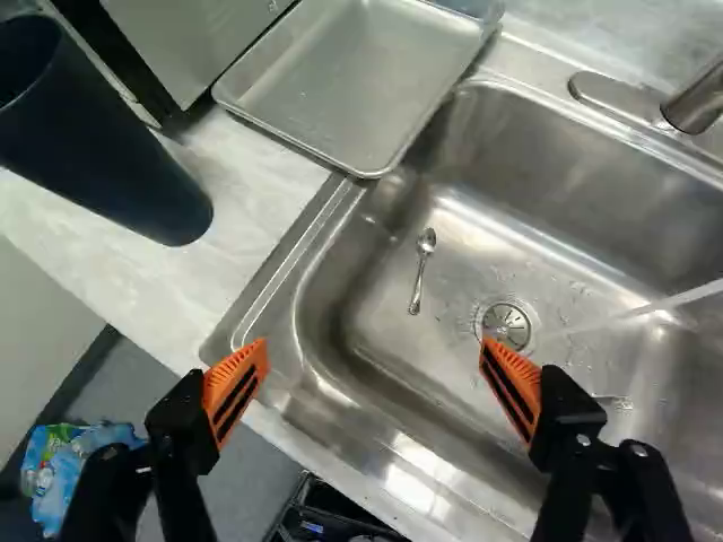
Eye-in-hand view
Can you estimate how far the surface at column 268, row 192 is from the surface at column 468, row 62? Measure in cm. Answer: About 27.4 centimeters
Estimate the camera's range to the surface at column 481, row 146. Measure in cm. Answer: About 40.4 centimeters
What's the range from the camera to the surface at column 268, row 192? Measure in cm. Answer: About 29.8 centimeters
